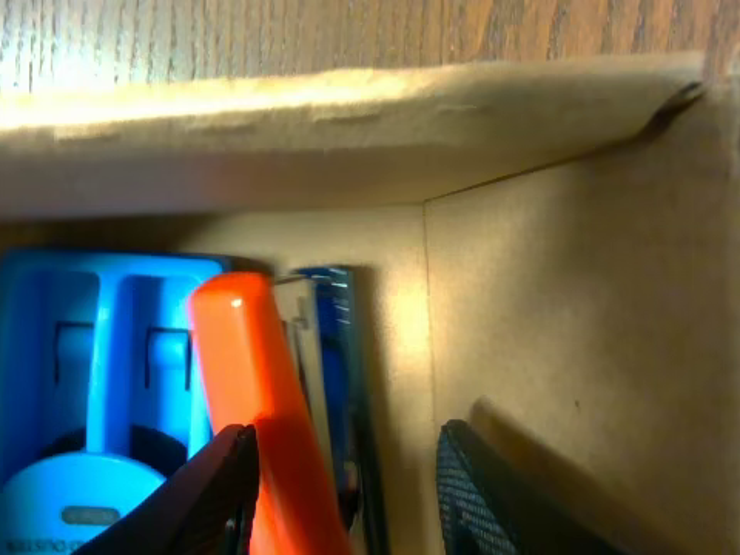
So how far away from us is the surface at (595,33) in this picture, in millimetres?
146 mm
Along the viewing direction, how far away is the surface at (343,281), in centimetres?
13 cm
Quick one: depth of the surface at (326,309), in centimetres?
13 cm
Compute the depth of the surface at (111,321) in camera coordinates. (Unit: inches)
4 in
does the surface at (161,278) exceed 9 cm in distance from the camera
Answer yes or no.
Yes
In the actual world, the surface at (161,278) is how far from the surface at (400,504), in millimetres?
93 mm
